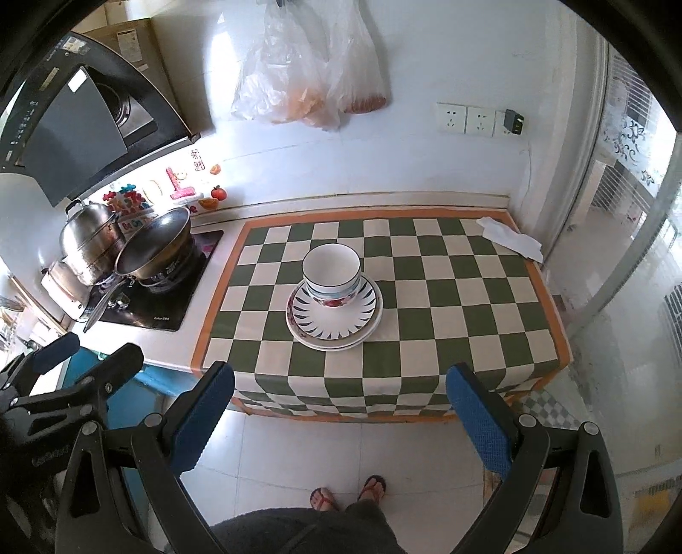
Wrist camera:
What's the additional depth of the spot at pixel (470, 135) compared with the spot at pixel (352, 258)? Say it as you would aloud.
three inches
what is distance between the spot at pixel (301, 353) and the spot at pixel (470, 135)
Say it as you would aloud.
twenty-nine inches
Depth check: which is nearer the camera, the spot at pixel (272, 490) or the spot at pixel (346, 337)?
the spot at pixel (346, 337)
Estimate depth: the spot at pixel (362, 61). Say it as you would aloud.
seventeen inches
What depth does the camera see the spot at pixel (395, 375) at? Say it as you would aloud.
twenty inches
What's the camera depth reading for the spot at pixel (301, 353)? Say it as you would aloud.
twenty-two inches
